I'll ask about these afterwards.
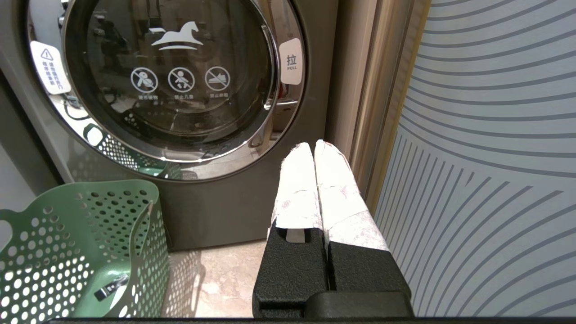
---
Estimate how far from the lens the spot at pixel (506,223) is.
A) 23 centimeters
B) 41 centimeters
A) 23 centimeters

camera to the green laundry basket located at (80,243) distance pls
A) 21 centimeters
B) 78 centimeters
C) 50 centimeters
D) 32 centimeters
B) 78 centimeters

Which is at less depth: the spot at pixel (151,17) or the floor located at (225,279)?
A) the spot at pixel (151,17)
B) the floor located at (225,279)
A) the spot at pixel (151,17)

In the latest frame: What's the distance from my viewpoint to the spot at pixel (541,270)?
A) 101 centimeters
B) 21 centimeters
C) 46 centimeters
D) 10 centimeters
B) 21 centimeters

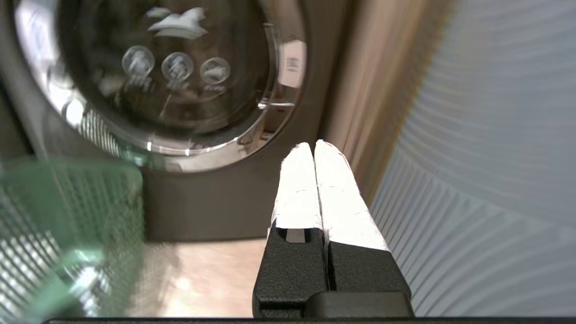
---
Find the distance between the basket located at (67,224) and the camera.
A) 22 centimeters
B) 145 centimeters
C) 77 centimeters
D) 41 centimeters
C) 77 centimeters

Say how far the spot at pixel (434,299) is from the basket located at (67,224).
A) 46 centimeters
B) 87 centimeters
B) 87 centimeters

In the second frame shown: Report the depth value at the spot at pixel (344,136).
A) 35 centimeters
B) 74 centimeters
B) 74 centimeters

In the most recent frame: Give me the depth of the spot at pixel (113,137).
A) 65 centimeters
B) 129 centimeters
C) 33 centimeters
A) 65 centimeters

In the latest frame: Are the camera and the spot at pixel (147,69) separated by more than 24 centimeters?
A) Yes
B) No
A) Yes

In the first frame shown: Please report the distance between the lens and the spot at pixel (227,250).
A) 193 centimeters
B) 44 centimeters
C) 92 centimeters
C) 92 centimeters

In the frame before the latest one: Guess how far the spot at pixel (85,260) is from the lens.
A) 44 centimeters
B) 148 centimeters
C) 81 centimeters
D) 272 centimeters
C) 81 centimeters

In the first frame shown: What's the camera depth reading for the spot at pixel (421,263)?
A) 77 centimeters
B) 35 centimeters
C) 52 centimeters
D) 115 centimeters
B) 35 centimeters

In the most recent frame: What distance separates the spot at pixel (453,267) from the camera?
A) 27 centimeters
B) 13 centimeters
A) 27 centimeters

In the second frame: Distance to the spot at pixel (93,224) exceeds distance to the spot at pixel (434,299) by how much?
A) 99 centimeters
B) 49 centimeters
B) 49 centimeters

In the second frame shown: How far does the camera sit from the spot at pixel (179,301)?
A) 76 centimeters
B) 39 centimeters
A) 76 centimeters

